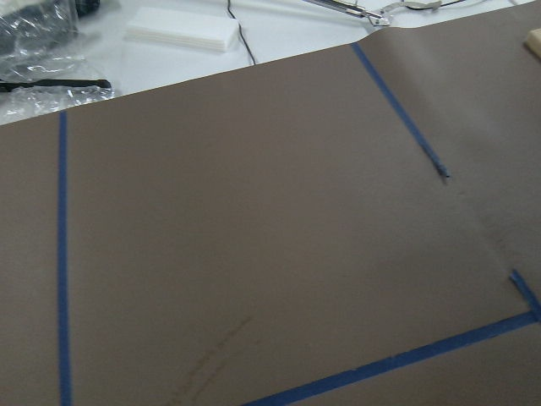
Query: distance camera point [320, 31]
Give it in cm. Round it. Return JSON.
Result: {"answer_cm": 74}
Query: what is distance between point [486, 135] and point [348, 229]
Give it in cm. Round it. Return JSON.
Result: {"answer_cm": 20}
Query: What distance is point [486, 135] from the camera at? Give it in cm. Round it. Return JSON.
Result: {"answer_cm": 44}
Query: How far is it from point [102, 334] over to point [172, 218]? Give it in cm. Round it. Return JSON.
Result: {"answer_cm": 13}
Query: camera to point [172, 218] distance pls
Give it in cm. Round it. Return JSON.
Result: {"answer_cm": 41}
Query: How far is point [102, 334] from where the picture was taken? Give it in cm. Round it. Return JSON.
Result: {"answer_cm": 35}
